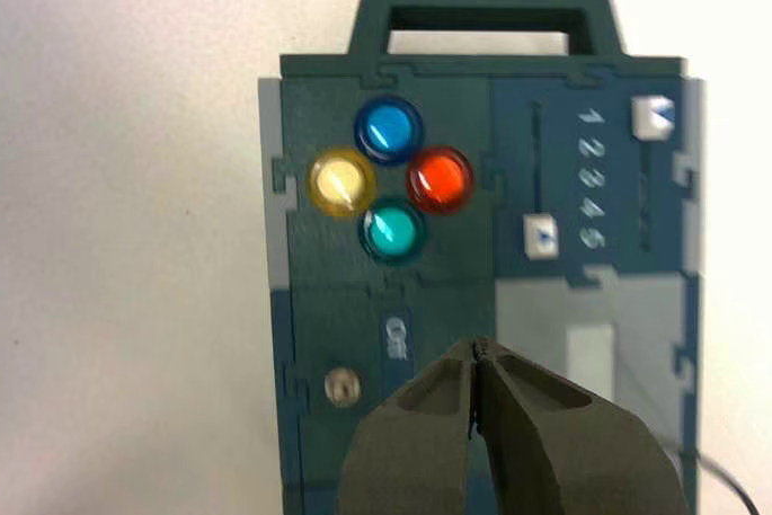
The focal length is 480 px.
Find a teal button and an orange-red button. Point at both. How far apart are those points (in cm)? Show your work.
Teal button: at (395, 231), depth ~ 22.3 cm
Orange-red button: at (437, 171), depth ~ 22.2 cm
Gap across the image ~ 3.4 cm
Depth gap = 22.3 - 22.2 = 0.1 cm
Distance = sqrt(gap across the image**2 + depth gap**2) = sqrt(3.4**2 + 0.1**2) = 3.4 cm
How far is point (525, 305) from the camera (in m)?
0.240
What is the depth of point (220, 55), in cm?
30.0
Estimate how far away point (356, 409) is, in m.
0.237
